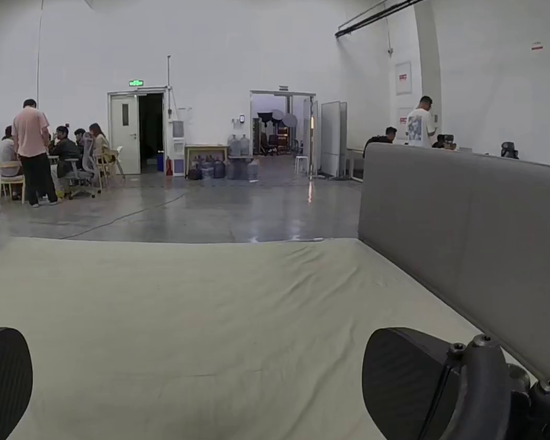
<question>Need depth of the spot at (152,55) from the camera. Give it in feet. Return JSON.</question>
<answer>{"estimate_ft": 18.9}</answer>
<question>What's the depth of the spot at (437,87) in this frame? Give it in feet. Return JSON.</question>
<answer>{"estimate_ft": 22.1}</answer>
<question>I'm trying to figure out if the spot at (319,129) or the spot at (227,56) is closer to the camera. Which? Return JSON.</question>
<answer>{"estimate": "spot at (227,56)"}</answer>
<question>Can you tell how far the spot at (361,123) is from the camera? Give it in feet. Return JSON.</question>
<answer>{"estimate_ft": 25.2}</answer>
